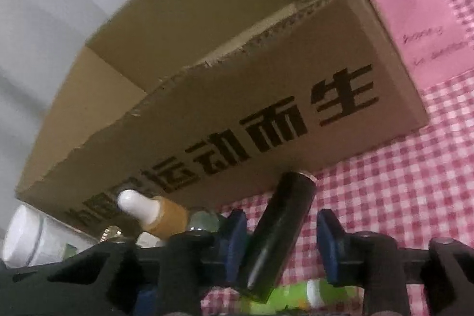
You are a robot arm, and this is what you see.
Give me the width of the stubby glossy black cylinder seen at column 275, row 234, please. Measure in cm. Number only.
2.2

Tell me how far into the scene the white jar seen at column 37, row 239 sits, measured from the camera. Measure in cm. Number only.
22.1

Checking: how far is the white jar seen at column 37, row 239 from the stubby glossy black cylinder seen at column 275, row 234? Measure in cm. Number only.
18.8

